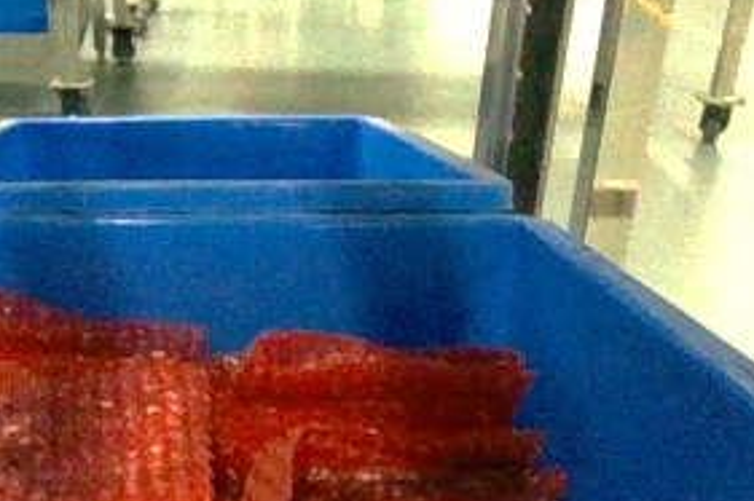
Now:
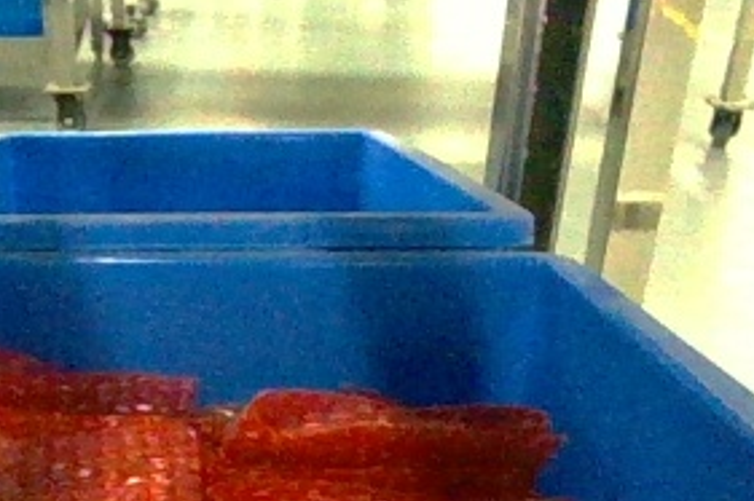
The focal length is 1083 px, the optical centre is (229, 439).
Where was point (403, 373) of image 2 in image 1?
[393, 322]
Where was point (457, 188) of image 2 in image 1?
[444, 162]
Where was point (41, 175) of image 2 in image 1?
[58, 152]
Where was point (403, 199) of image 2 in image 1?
[395, 170]
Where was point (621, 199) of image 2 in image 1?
[599, 186]
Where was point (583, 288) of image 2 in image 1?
[558, 246]
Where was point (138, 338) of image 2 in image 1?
[151, 293]
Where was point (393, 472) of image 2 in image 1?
[382, 406]
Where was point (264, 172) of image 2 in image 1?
[265, 156]
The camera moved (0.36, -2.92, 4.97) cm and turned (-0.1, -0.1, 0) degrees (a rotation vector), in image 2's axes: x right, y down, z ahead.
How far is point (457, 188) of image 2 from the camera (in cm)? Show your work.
In image 1: (444, 162)
Lens distortion: small
With the camera's turn undone = (444, 162) rotated by (0.1, 0.1, 0) degrees = (446, 160)
Disparity in y = 160 − 188 = -28 px
Pixels from centre = 160 − 439 = -279 px
Depth = (focal length × move down − pixels from centre × move ahead) / disparity = (1083 × (-2.92) − (-279) × 4.97) / (-28) = (-3162.36 − (-1386.63)) / (-28) = -1775.73 / (-28) = 63.4 cm
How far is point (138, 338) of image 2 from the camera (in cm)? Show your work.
In image 1: (151, 293)
Lens distortion: small
With the camera's turn undone = (151, 293) rotated by (0.1, 0.1, 0) degrees = (153, 291)
Disparity in y = 291 − 338 = -47 px
Pixels from centre = 291 − 439 = -148 px
Depth = (focal length × move down − pixels from centre × move ahead) / disparity = (1083 × (-2.92) − (-148) × 4.97) / (-47) = (-3162.36 − (-735.56)) / (-47) = -2426.8 / (-47) = 51.6 cm
